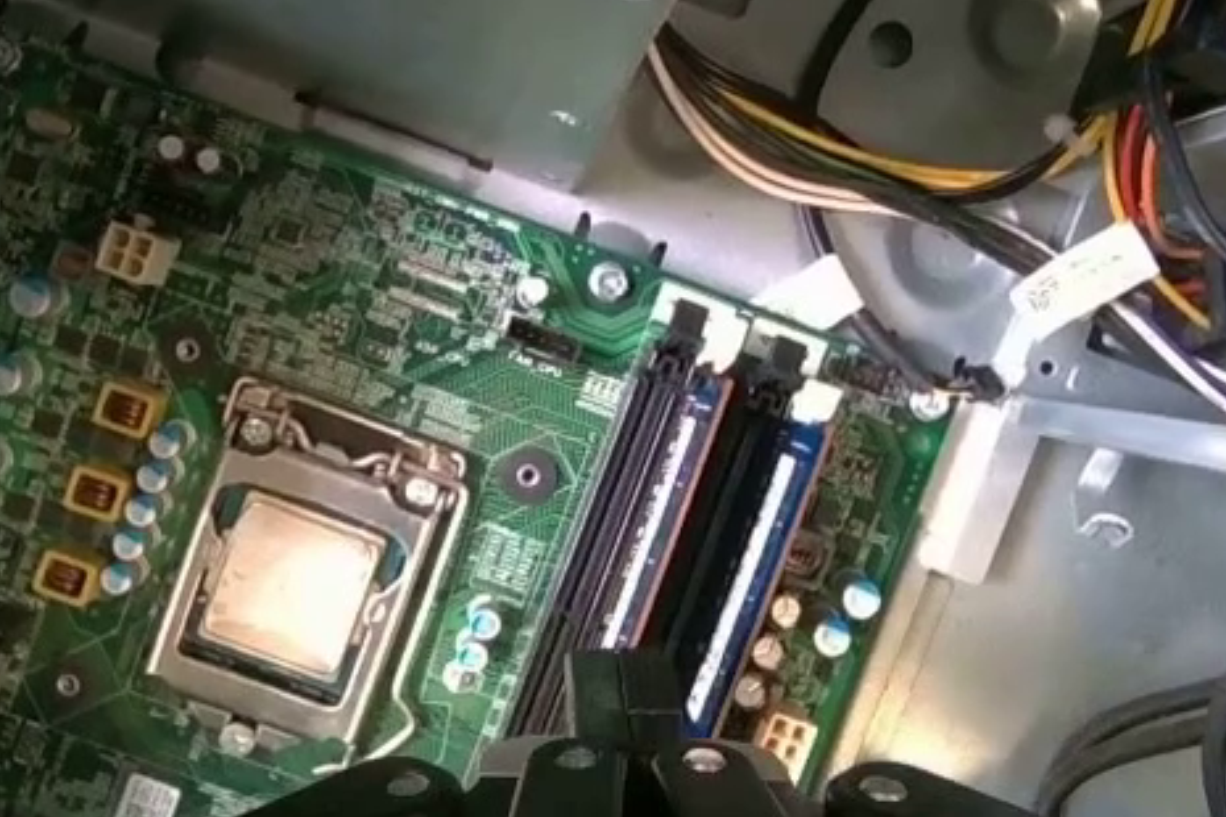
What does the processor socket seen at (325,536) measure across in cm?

5.0

